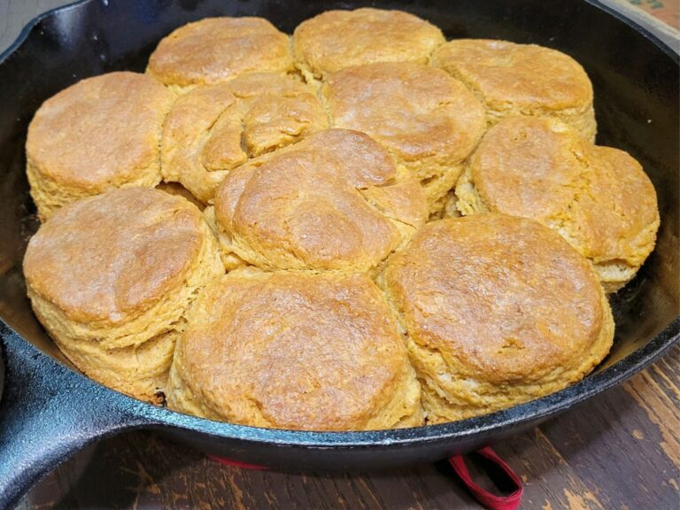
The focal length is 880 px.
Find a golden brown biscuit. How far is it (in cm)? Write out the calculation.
Pixel: (295, 354)
Edges: (178, 343), (412, 368)
Size in pixels = √((412 − 178)² + (368 − 343)²) = 235 px
True size ≈ 7.2 cm
Distance = focal length × true size ÷ size in pixels = 880 × 7.2 ÷ 235 = 27.0 cm
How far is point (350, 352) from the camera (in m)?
0.268
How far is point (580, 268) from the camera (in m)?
0.290
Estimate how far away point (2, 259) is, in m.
0.323
